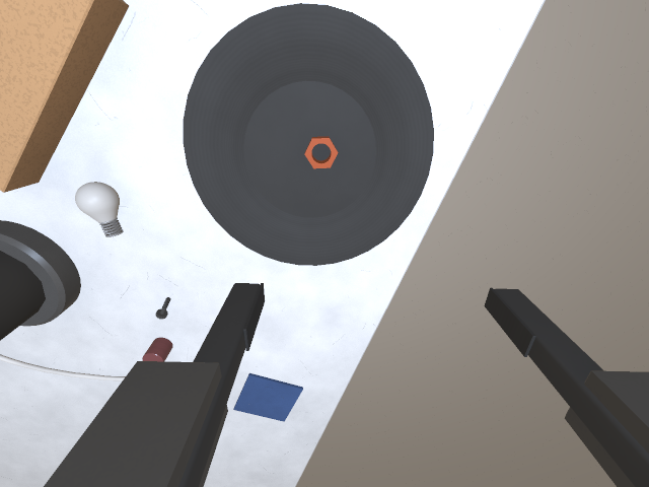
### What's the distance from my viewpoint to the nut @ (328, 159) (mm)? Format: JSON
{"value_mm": 195}

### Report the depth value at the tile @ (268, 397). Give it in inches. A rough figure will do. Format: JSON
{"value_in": 12}

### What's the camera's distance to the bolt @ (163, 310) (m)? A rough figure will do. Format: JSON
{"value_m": 0.25}

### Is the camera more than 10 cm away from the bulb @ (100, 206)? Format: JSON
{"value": true}

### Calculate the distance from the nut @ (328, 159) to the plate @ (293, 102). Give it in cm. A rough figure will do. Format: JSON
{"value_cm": 4}

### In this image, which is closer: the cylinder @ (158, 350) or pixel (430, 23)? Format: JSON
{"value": "pixel (430, 23)"}

